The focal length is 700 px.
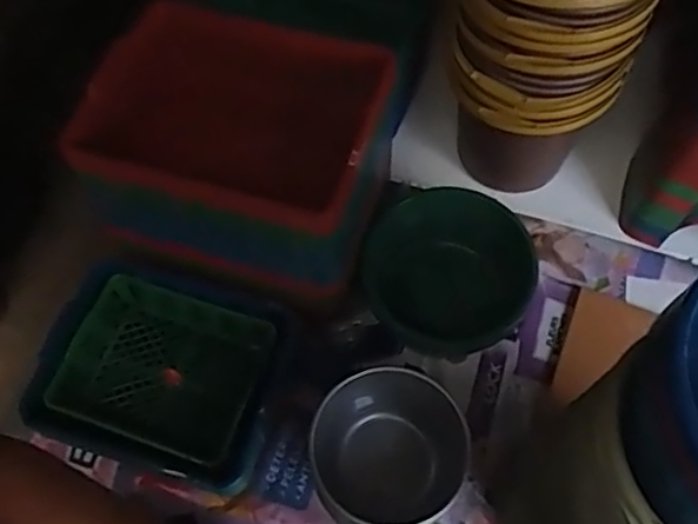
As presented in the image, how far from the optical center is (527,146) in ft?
3.82

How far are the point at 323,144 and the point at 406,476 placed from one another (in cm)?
45.1

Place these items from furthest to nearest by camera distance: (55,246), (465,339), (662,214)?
(55,246)
(662,214)
(465,339)

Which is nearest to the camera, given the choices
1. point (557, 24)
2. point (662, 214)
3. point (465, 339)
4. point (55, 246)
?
point (557, 24)

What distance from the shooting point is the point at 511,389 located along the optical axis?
1121mm

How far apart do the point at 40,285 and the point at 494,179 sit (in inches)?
40.10

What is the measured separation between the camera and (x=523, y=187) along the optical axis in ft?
4.01

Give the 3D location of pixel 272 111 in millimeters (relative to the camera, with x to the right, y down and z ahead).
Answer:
(-105, -208, 970)

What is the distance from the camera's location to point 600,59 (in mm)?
926

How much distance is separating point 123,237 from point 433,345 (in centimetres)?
47.9

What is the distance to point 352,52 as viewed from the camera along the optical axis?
3.185 feet

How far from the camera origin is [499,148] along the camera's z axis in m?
1.18

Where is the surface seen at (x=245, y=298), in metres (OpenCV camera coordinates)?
(-0.153, 0.054, 1.039)

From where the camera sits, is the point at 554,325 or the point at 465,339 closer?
the point at 465,339

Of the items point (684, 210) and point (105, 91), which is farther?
point (684, 210)

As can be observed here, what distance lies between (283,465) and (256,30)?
2.087 feet

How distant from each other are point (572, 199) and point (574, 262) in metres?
0.16

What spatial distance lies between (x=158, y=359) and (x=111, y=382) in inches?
2.92

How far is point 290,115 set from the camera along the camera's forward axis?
97.2 cm

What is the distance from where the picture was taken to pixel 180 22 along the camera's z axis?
3.163 ft

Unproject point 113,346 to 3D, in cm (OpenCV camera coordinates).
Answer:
(-35.7, 12.9, 107.0)

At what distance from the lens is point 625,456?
0.60 metres

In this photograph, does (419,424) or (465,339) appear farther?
(465,339)
